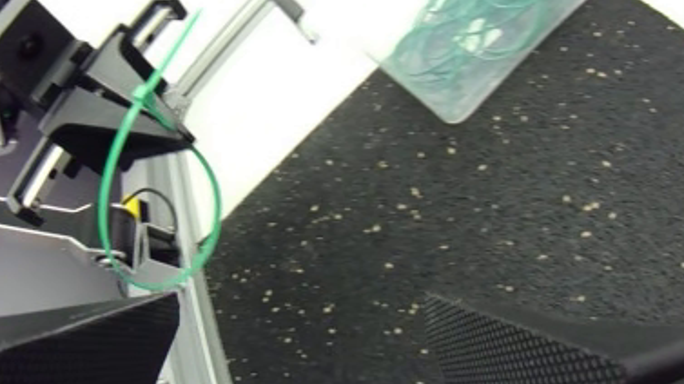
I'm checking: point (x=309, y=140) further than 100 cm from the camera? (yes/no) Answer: no
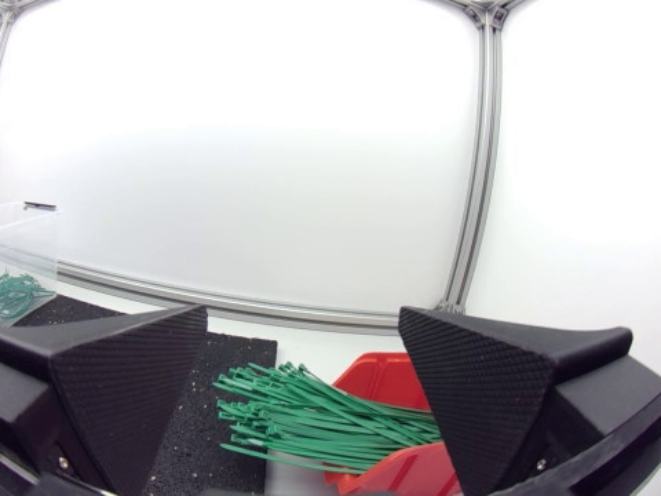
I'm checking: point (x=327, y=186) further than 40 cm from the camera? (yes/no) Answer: yes
